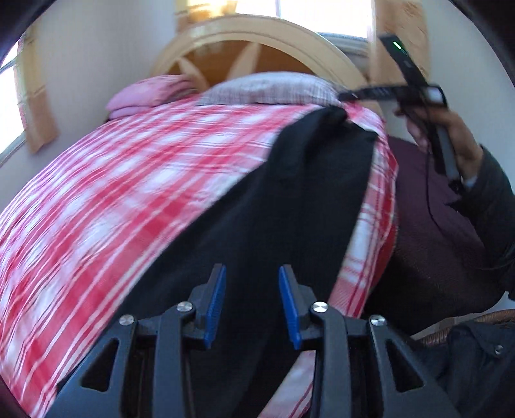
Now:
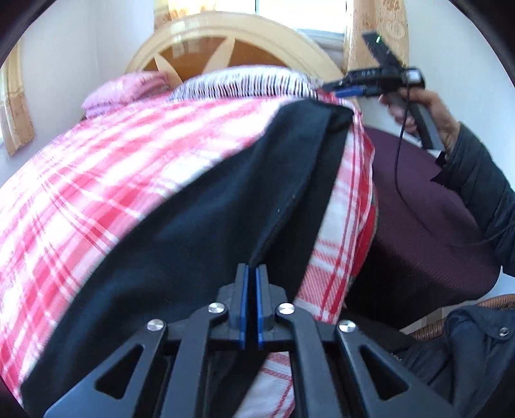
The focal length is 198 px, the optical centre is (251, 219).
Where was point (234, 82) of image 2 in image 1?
[263, 89]
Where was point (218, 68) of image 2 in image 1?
[244, 73]
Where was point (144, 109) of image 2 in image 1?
[174, 114]
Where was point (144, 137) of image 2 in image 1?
[177, 144]
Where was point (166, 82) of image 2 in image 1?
[193, 85]
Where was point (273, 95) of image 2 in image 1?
[300, 104]
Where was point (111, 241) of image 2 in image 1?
[158, 249]
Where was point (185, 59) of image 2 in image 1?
[210, 62]
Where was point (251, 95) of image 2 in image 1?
[280, 103]
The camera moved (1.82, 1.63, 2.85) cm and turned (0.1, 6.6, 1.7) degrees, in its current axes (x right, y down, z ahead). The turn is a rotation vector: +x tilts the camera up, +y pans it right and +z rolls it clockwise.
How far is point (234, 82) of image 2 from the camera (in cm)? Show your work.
Same point in image 1: (263, 89)
Lens distortion: too large to triangulate
Estimated depth ≈ 62.0 cm
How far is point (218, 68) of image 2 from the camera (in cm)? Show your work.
Same point in image 1: (244, 73)
Lens distortion: too large to triangulate
Estimated depth ≈ 87.4 cm
